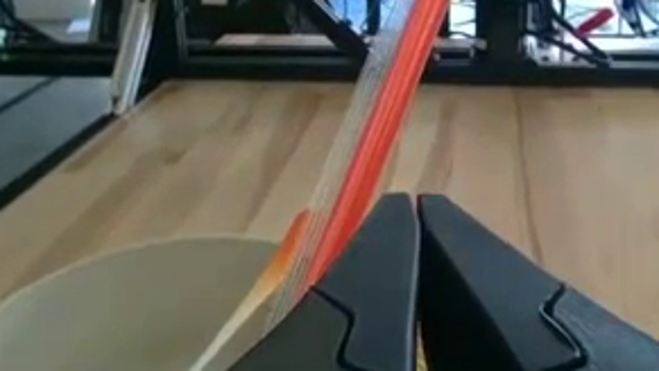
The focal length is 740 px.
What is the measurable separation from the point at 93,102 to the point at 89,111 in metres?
0.029

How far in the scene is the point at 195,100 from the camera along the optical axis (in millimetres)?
739

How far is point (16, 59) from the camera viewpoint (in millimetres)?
849

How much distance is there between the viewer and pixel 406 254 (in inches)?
3.34

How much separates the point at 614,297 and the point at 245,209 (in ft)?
0.821

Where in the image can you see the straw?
(422, 37)

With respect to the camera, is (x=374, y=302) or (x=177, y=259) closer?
(x=374, y=302)

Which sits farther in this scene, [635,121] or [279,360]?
[635,121]

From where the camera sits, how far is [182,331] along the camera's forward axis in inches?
14.25

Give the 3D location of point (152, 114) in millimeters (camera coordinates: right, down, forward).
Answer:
(-168, -69, 710)

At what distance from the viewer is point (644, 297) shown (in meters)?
0.408

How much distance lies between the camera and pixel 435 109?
68.7 cm

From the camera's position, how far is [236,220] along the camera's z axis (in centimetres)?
51.4

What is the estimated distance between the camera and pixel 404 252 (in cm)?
8.6

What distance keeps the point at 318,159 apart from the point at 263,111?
0.127 metres

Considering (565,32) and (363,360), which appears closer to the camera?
(363,360)

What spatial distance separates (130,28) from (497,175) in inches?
16.21

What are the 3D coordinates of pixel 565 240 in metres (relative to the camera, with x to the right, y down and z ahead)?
(0.149, 0.034, 0.466)
